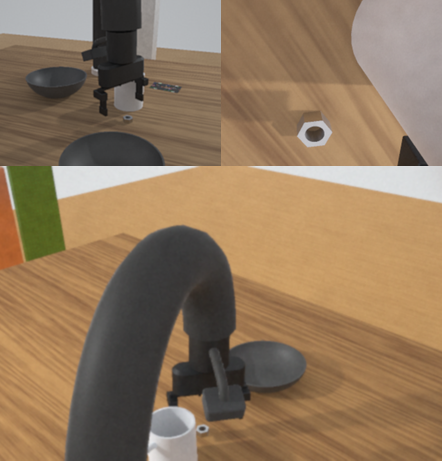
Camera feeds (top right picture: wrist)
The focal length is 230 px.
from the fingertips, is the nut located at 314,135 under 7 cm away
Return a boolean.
True

